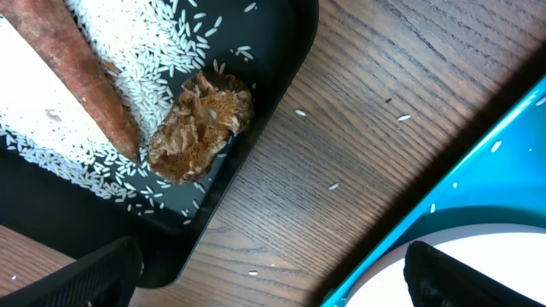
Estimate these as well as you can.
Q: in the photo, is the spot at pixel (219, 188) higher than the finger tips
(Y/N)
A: Y.
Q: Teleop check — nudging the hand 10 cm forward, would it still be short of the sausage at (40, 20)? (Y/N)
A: N.
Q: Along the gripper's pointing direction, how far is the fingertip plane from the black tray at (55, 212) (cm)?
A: 6.8
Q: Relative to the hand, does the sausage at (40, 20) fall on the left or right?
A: left
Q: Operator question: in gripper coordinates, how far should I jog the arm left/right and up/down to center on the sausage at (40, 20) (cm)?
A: 10.7 left; 7.2 up
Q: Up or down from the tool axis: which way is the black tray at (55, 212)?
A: down
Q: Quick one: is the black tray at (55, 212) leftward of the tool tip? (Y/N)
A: Y.
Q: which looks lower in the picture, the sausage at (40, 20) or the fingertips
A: The fingertips.
